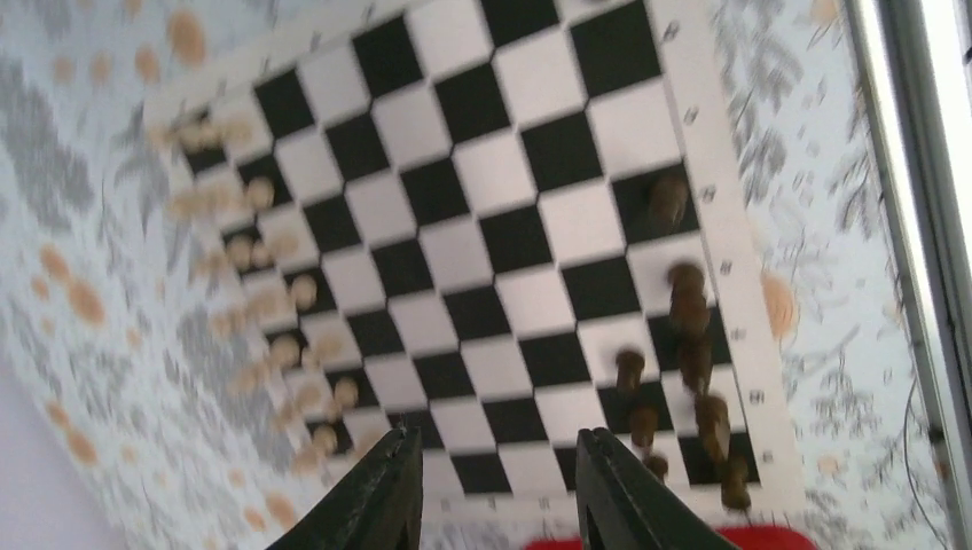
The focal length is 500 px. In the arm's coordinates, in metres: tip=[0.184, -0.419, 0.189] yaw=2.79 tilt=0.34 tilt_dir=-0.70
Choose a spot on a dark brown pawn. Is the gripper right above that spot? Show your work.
Dark brown pawn: pixel (629, 360)
Going straight down, the gripper lands at: (607, 235)
Gap right in the image ~ 0.015 m
Gap up in the image ~ -0.068 m
Image right, in the arm's axes = (cos(yaw), sin(yaw)) = (cos(2.79), sin(2.79)) = (-0.939, 0.344)
Image up, in the arm's axes = (-sin(yaw), cos(yaw)) = (-0.344, -0.939)
Move = gap right * image right + gap up * image up = 0.015 * (-0.939, 0.344) + (-0.068) * (-0.344, -0.939) = (0.009, 0.069) m
Goal = tip + move = (0.184, -0.419) + (0.009, 0.069) = (0.193, -0.350) m
Distance to move = sqrt(0.009**2 + 0.069**2) = 0.070 m
Lined up (within 0.02 m)? 0.070 >= 0.02, so no
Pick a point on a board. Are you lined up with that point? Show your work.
Board: pixel (470, 128)
Going straight down, the gripper lands at: (607, 235)
Gap right in the image ~ -0.074 m
Gap up in the image ~ 0.053 m
Image right, in the arm's axes = (cos(yaw), sin(yaw)) = (cos(2.79), sin(2.79)) = (-0.939, 0.344)
Image up, in the arm's axes = (-sin(yaw), cos(yaw)) = (-0.344, -0.939)
Move = gap right * image right + gap up * image up = -0.074 * (-0.939, 0.344) + 0.053 * (-0.344, -0.939) = (0.051, -0.075) m
Goal = tip + move = (0.184, -0.419) + (0.051, -0.075) = (0.235, -0.494) m
Distance to move = sqrt(0.051**2 + (-0.075)**2) = 0.091 m
Lined up (within 0.02 m)? 0.091 >= 0.02, so no
